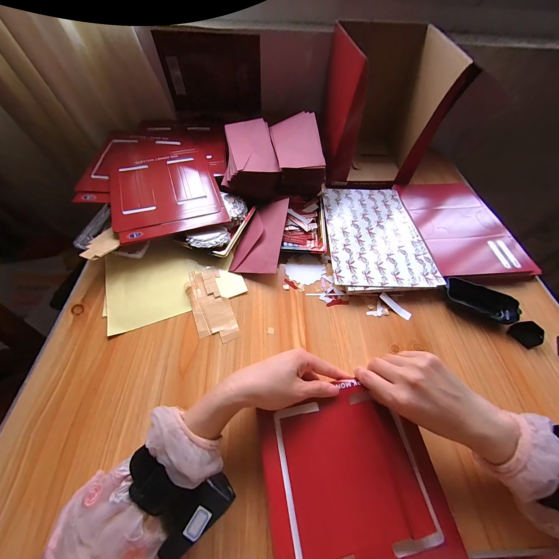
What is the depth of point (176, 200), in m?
0.50
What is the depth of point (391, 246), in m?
0.47
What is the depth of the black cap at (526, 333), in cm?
39.0
